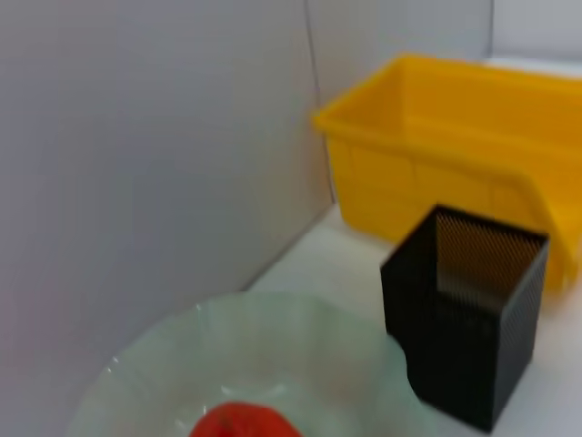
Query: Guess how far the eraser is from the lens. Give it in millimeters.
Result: No eraser in view, so I can't say.
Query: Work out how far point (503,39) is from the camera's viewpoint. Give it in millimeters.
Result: 787mm
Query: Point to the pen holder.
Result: (468,319)
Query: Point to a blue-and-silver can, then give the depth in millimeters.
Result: I don't see a blue-and-silver can.
